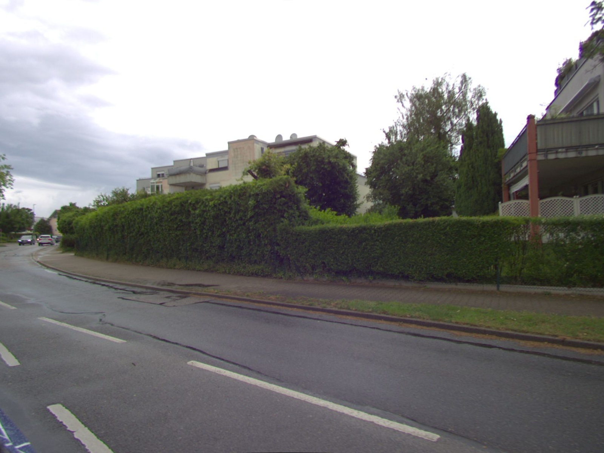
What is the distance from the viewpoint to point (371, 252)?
10.3 metres

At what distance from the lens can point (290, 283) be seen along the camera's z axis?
35.9 ft

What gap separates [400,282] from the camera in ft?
33.2

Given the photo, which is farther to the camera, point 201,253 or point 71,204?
point 71,204

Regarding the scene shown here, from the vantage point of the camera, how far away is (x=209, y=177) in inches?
1318

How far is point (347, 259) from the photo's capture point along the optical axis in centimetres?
1072

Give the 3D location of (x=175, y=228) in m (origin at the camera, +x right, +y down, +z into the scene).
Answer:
(-5.38, 0.10, 15.82)

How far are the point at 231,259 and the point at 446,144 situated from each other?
21.0 meters

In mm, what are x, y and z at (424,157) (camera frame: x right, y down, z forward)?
(8093, -4415, 25118)

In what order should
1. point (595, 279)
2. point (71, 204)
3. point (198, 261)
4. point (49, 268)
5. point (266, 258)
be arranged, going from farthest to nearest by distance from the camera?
point (71, 204) > point (49, 268) > point (198, 261) > point (266, 258) > point (595, 279)

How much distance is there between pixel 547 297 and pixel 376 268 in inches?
168

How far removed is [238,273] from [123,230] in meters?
10.0

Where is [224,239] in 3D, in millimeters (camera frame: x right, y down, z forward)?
(-2922, 490, 14093)

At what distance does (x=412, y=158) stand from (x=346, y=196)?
6.58 m

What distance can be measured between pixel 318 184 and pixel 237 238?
10758 millimetres

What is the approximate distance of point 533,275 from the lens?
28.8 ft

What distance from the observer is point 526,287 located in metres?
8.76

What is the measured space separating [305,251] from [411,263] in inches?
123

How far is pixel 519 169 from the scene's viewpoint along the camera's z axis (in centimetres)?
1367

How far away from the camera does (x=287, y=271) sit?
11.7 m

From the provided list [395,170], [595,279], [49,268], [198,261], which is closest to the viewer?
[595,279]

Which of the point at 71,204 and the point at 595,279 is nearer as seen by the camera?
the point at 595,279
